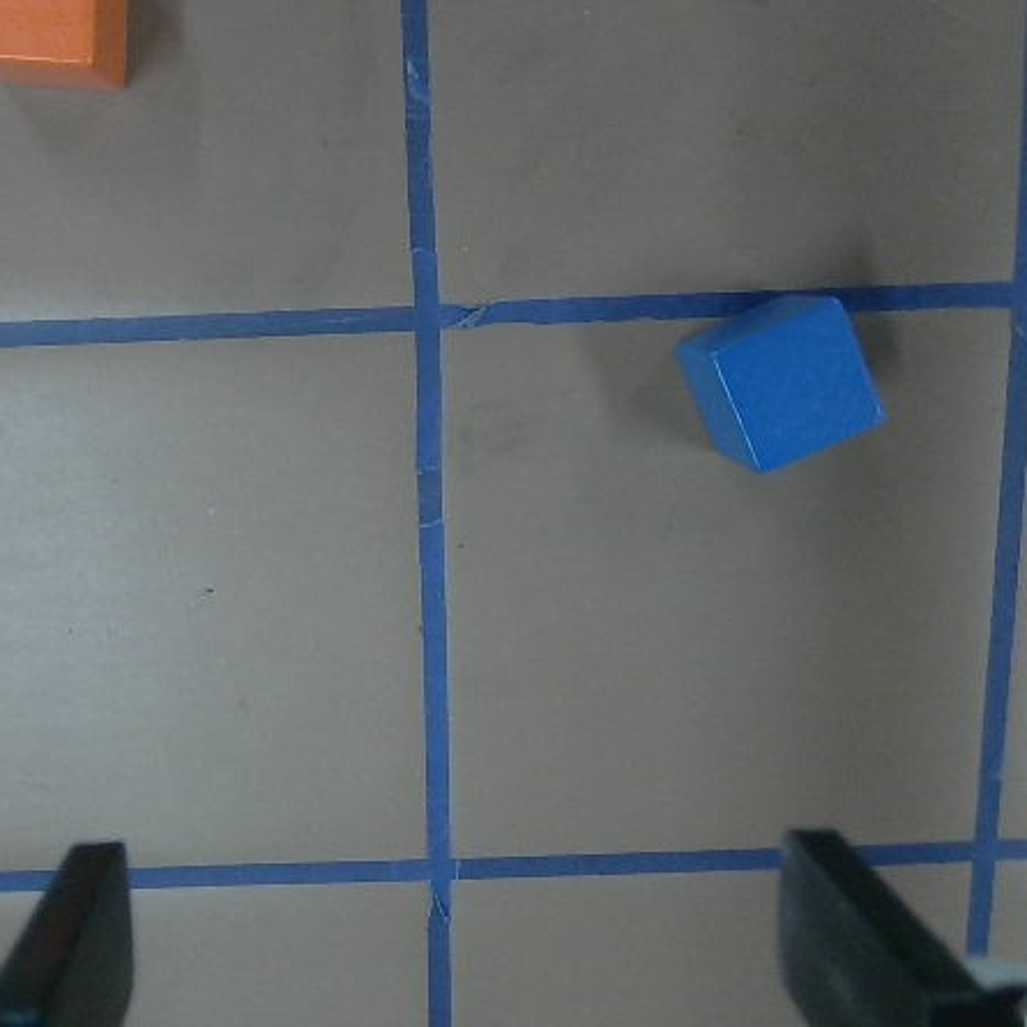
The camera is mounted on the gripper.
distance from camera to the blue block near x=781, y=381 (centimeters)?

Approximately 37.8 centimeters.

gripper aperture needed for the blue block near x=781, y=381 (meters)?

0.059 meters, roughly.

